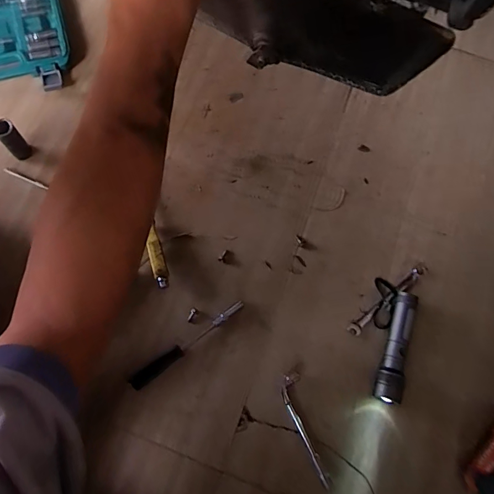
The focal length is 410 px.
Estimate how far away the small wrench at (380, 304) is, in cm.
58.1
